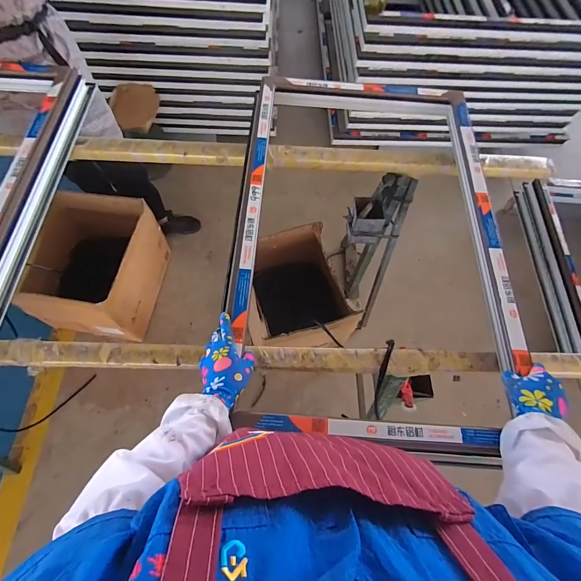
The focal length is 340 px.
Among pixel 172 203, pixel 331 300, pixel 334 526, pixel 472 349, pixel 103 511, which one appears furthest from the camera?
pixel 172 203

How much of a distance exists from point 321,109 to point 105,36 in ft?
3.915

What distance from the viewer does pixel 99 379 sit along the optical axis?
1.457 metres

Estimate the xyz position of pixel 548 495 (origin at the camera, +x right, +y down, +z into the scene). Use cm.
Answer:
(26.4, 21.0, 34.2)

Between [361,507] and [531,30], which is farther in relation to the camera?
[531,30]

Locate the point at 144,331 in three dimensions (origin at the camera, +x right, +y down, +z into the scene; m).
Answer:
(-0.693, 0.199, 1.572)

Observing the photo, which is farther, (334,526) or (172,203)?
(172,203)

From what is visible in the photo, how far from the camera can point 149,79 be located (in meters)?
1.744

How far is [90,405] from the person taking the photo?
1419mm

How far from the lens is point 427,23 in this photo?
1.631 metres

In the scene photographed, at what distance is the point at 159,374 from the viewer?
149.2 centimetres

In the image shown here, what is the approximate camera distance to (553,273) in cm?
168.0

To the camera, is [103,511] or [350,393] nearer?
[103,511]

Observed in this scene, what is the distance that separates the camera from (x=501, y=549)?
0.764 feet

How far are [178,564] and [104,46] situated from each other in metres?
2.043

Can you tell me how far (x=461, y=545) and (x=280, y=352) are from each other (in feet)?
1.565

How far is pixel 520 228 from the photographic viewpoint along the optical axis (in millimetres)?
1962

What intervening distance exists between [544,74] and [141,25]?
2.161 m

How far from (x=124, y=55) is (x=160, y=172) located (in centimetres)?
55.0

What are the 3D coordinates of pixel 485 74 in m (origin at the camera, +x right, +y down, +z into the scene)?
(1.044, -1.156, 1.848)

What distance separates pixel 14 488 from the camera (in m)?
1.269

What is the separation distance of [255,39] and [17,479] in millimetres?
2177

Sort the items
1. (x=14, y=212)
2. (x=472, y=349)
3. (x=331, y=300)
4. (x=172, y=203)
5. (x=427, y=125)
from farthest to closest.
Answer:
(x=427, y=125) → (x=172, y=203) → (x=472, y=349) → (x=331, y=300) → (x=14, y=212)
